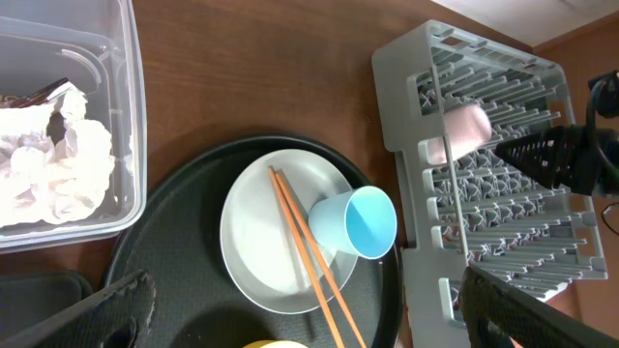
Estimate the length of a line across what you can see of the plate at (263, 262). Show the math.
Actual size ~ 18.1 cm
Opposite edges: (257, 305), (301, 149)
Size in pixels = sqrt((301 - 257)**2 + (305 - 149)**2) = 162 px
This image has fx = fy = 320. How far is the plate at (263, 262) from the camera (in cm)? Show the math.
Distance from the camera = focal length * actual size / size in pixels = 320 * 18.1 / 162 = 35.8 cm
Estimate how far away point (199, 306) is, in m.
0.315
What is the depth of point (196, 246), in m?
0.322
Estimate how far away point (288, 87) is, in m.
0.417
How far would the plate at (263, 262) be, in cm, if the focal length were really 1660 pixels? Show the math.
Distance from the camera = focal length * actual size / size in pixels = 1660 * 18.1 / 162 = 185.5 cm
